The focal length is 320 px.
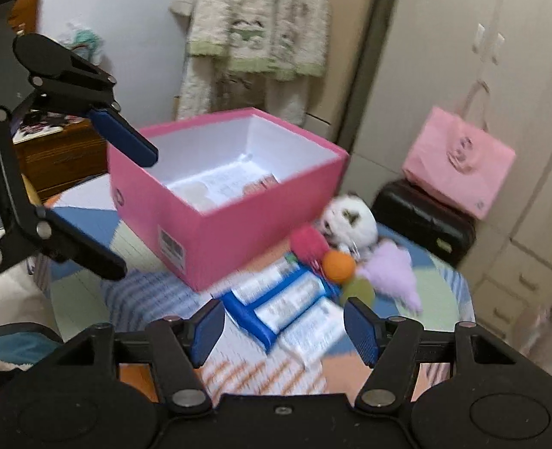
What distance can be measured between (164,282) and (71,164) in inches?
38.07

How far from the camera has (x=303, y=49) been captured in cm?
109.2

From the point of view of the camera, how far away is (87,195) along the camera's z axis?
1.470 feet

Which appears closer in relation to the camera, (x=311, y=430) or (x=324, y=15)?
(x=311, y=430)

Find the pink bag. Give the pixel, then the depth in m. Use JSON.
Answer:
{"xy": [458, 163], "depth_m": 0.862}

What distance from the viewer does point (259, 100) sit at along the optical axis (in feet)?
4.818

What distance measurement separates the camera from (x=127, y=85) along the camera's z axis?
1.353m

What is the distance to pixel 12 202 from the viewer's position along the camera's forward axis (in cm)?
10.2

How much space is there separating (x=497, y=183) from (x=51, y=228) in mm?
1026

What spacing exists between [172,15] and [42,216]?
63.17 inches

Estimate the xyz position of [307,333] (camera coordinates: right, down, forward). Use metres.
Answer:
(0.031, 0.108, 0.309)

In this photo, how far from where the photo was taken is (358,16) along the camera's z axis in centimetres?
104.4

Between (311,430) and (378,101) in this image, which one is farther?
(378,101)

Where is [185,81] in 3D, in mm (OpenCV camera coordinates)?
(-319, -504, 1026)

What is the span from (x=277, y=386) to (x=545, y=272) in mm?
1139

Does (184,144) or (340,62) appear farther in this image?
(340,62)

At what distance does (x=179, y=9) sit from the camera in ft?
3.982

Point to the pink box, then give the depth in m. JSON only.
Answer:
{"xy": [245, 232], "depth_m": 0.350}

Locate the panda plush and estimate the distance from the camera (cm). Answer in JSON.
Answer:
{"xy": [351, 219], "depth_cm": 42.4}

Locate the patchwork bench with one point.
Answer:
(88, 228)

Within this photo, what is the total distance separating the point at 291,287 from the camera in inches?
13.99
